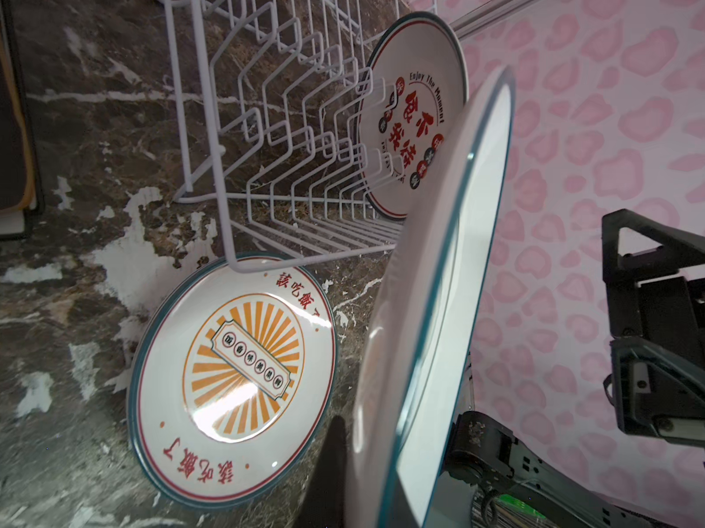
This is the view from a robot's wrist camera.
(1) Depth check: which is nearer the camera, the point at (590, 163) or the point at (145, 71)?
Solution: the point at (145, 71)
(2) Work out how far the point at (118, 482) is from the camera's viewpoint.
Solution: 209 millimeters
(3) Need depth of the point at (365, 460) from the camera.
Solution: 73 millimeters
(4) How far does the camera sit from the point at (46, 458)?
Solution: 182 millimeters
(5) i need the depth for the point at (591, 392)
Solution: 636 millimeters
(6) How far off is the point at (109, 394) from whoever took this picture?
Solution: 207 millimeters
